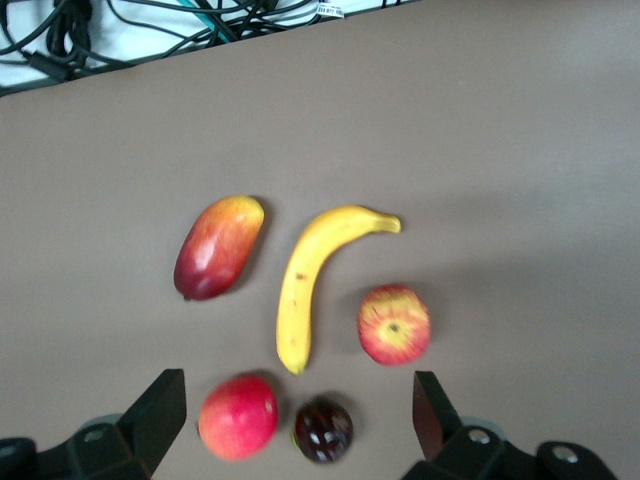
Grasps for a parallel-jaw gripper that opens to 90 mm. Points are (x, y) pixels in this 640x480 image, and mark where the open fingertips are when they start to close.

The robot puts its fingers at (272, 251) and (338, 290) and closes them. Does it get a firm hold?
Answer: Yes

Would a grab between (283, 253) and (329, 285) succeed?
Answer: Yes

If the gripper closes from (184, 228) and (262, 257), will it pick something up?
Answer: Yes

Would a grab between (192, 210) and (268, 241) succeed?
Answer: Yes

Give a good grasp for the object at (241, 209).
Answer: [[185, 234], [256, 265]]

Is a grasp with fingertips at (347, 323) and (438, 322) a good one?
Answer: Yes

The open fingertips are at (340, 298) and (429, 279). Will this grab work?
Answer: No

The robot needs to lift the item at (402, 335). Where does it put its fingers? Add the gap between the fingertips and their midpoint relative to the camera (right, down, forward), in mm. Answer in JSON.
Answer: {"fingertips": [[348, 331], [437, 312]], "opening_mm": 87, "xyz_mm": [67, 76, 374]}

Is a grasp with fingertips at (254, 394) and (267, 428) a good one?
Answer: No

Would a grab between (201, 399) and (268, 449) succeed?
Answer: Yes

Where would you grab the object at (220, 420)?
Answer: [[205, 389], [276, 441]]

